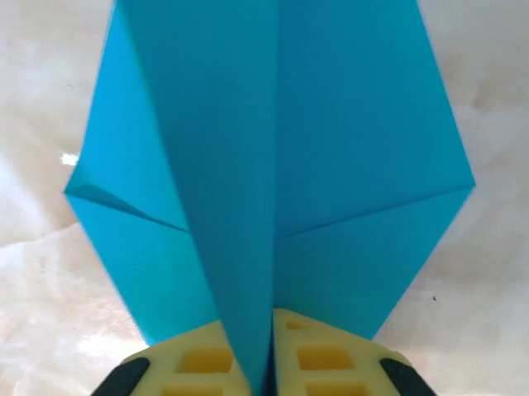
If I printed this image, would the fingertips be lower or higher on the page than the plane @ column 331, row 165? Lower.
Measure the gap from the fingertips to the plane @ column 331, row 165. 49 millimeters.
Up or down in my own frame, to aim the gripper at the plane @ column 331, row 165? Up.
